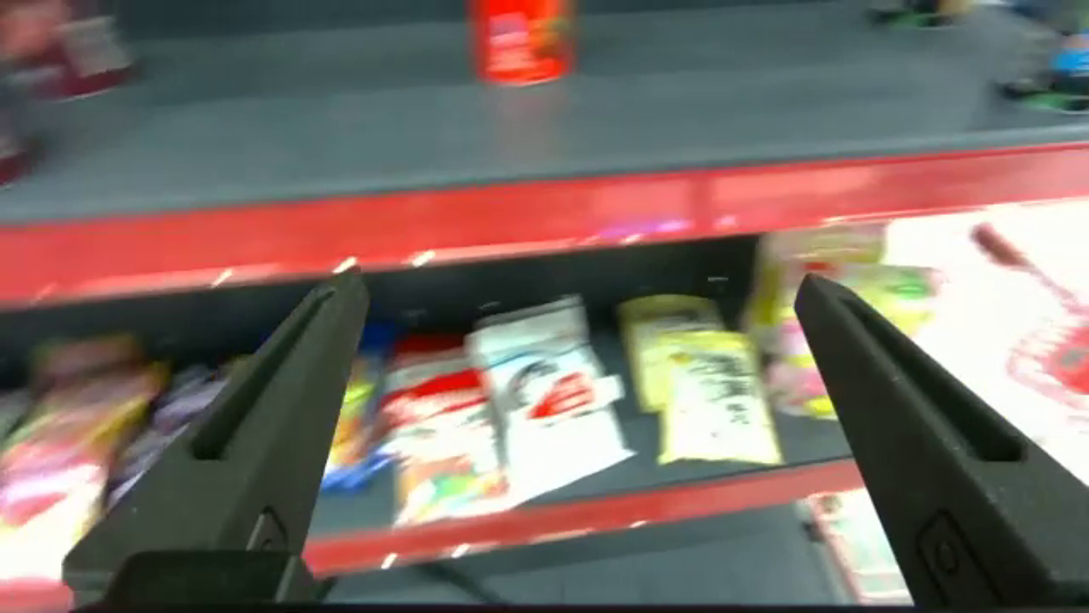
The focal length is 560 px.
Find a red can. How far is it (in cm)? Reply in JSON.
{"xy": [519, 26], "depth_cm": 38.8}
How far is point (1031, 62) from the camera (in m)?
0.386
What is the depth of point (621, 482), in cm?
62.8
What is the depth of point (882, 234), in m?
0.673
